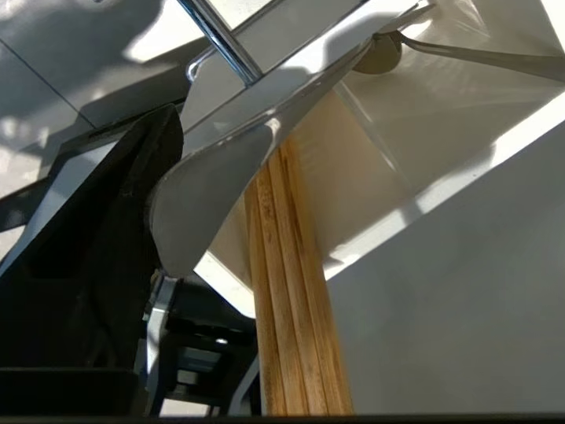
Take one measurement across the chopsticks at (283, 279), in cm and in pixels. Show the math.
Real size ≈ 2.6 cm
Opposite edges: (251, 284), (323, 275)
Apparent size = √((323 - 251)² + (284 - 275)²) = 73 px
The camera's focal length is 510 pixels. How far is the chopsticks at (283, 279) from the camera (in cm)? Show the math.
Depth = focal length · real size / apparent size = 510 · 2.6 / 73 = 18.2 cm
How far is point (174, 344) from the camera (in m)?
0.66
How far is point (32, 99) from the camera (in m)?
0.70
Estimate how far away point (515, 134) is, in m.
0.19
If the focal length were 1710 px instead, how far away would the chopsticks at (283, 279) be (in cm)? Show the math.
Depth = focal length · real size / apparent size = 1710 · 2.6 / 73 = 60.9 cm
